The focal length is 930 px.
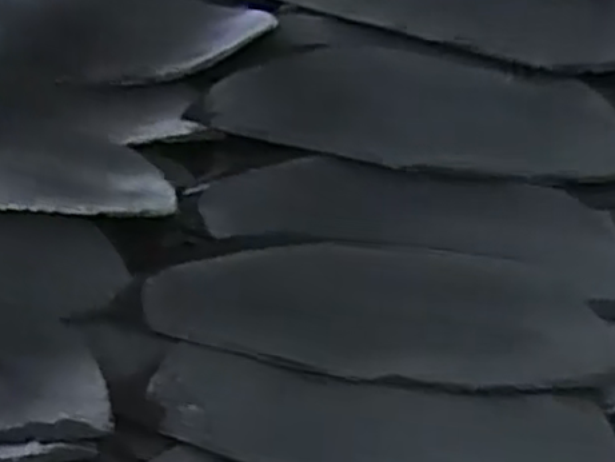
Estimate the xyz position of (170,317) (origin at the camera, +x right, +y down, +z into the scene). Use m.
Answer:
(-0.040, 0.025, 0.265)

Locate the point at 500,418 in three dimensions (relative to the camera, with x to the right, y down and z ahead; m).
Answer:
(0.052, 0.051, 0.256)

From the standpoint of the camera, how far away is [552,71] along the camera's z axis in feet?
1.075

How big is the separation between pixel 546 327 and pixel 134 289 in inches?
4.67

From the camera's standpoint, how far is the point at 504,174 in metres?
0.300

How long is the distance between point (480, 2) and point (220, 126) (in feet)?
0.352

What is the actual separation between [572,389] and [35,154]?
18.1cm

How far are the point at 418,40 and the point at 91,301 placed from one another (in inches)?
5.81

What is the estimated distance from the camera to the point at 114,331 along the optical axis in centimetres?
26.1

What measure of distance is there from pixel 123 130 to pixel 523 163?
5.16 inches

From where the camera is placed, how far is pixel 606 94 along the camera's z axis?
0.322 meters

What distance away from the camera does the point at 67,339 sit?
10.27 inches

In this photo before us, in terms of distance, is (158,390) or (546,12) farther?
(546,12)

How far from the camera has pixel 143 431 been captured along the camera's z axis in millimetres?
246

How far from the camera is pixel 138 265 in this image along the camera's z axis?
27.6 centimetres

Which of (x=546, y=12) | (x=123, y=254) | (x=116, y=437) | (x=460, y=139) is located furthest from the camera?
(x=546, y=12)

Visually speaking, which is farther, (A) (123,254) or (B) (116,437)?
(A) (123,254)

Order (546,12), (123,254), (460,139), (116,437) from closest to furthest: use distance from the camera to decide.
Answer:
1. (116,437)
2. (123,254)
3. (460,139)
4. (546,12)

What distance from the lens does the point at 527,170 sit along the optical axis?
30.0 cm

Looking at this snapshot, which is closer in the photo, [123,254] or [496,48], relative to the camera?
[123,254]

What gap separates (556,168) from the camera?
0.301 metres

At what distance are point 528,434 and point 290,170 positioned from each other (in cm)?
11.1

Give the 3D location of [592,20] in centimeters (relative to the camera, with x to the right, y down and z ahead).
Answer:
(9.8, -7.2, 33.5)
